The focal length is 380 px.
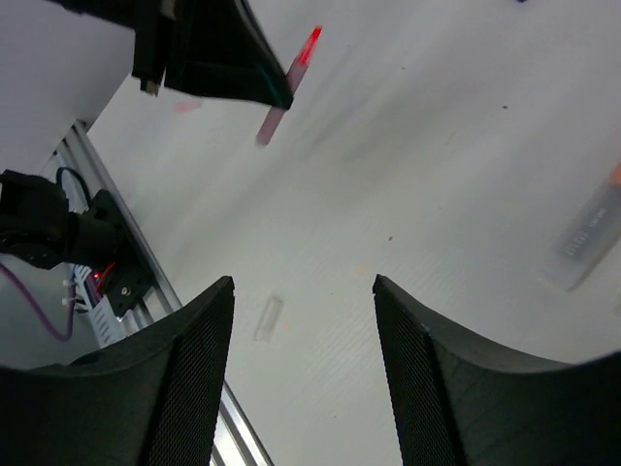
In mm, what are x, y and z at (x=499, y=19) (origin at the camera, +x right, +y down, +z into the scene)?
(163, -183, 321)

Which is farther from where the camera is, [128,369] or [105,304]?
[105,304]

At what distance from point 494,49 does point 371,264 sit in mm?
208

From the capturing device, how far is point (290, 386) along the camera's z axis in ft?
1.076

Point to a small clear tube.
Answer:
(269, 317)

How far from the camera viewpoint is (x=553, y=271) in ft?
0.814

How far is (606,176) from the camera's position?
0.829 feet

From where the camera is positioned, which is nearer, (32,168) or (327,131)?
(327,131)

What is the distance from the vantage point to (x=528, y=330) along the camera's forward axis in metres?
0.252

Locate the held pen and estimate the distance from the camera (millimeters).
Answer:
(271, 123), 301 millimeters

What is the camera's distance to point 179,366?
0.286ft

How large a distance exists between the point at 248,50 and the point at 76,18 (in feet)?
1.720

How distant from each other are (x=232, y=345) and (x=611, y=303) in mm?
304

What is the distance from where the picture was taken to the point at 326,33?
0.419 meters

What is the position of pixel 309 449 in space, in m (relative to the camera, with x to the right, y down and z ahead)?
(0.000, 0.175, 0.305)

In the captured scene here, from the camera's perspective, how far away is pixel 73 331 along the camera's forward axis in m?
0.510

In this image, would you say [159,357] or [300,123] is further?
[300,123]

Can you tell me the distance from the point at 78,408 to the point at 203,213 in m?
0.404

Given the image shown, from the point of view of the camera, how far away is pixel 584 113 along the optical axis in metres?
0.269
